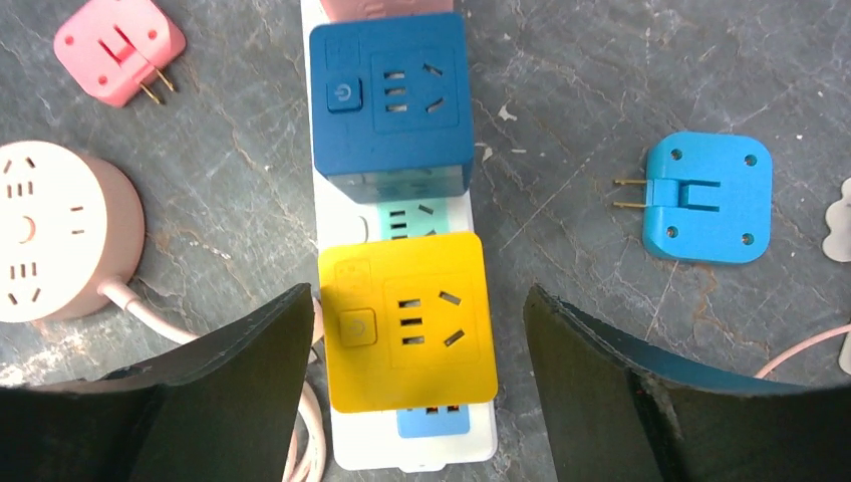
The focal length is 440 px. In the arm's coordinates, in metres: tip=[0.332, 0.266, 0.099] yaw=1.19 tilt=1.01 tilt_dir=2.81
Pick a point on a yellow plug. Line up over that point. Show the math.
Yellow plug: pixel (406, 321)
Where the gripper would land: (419, 291)
Offset right in the picture: about -0.004 m
Offset up in the picture: about -0.010 m
Picture right, in the arm's axes = (cos(yaw), sin(yaw)) = (cos(1.19), sin(1.19)) = (0.372, 0.928)
Picture up, in the arm's axes = (-sin(yaw), cos(yaw)) = (-0.928, 0.372)
Move = offset right * picture right + offset up * picture up = -0.004 * (0.372, 0.928) + (-0.010) * (-0.928, 0.372) = (0.008, -0.007) m
Target = tip + move = (0.332, 0.266) + (0.008, -0.007) = (0.340, 0.259) m
Distance to move = sqrt(0.008^2 + (-0.007)^2) = 0.011 m
Lined up before moving (within 0.02 m)? 0.011 < 0.02, so yes
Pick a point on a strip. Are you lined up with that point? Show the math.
Strip: pixel (401, 452)
Where the gripper would land: (419, 291)
Offset right in the picture: about -0.012 m
Offset up in the picture: about -0.075 m
Picture right, in the arm's axes = (cos(yaw), sin(yaw)) = (cos(1.19), sin(1.19)) = (0.372, 0.928)
Picture up, in the arm's axes = (-sin(yaw), cos(yaw)) = (-0.928, 0.372)
Move = offset right * picture right + offset up * picture up = -0.012 * (0.372, 0.928) + (-0.075) * (-0.928, 0.372) = (0.065, -0.039) m
Target = tip + move = (0.332, 0.266) + (0.065, -0.039) = (0.397, 0.227) m
Distance to move = sqrt(0.065^2 + (-0.039)^2) = 0.076 m
Lined up (within 0.02 m)? 0.076 >= 0.02, so no
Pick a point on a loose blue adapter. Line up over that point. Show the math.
Loose blue adapter: pixel (707, 198)
Where the gripper would land: (419, 291)
Offset right in the picture: about 0.139 m
Offset up in the picture: about 0.047 m
Picture right, in the arm's axes = (cos(yaw), sin(yaw)) = (cos(1.19), sin(1.19)) = (0.372, 0.928)
Picture up, in the arm's axes = (-sin(yaw), cos(yaw)) = (-0.928, 0.372)
Move = offset right * picture right + offset up * picture up = 0.139 * (0.372, 0.928) + 0.047 * (-0.928, 0.372) = (0.008, 0.146) m
Target = tip + move = (0.332, 0.266) + (0.008, 0.146) = (0.340, 0.412) m
Distance to move = sqrt(0.008^2 + 0.146^2) = 0.146 m
Lined up before moving (within 0.02 m)? 0.146 >= 0.02, so no
